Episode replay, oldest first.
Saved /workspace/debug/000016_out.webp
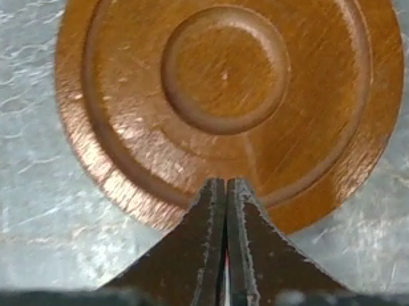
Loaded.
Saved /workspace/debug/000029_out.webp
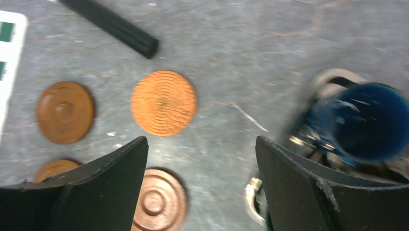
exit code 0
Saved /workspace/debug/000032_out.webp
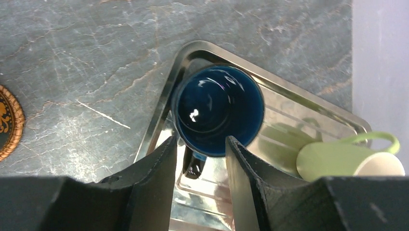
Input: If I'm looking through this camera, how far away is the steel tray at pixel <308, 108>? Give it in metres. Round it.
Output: 0.32
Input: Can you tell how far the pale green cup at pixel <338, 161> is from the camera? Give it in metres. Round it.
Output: 0.25
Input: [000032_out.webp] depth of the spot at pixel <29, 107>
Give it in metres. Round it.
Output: 0.23
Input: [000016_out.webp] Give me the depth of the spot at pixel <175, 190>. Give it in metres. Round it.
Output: 0.19
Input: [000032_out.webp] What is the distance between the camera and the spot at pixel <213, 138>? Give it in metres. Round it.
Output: 0.26
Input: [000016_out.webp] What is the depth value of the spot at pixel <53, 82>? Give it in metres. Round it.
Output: 0.19
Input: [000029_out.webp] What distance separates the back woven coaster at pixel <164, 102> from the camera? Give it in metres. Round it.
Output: 0.34
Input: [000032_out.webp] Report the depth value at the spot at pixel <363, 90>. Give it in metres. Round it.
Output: 0.34
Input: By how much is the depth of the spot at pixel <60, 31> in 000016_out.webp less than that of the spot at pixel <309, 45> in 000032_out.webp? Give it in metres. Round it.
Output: 0.12
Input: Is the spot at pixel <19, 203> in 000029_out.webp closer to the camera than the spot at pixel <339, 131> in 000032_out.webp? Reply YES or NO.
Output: YES
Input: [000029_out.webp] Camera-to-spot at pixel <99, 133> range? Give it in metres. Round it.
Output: 0.35
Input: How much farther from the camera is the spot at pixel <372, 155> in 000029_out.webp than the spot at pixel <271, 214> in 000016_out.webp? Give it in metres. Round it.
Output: 0.05
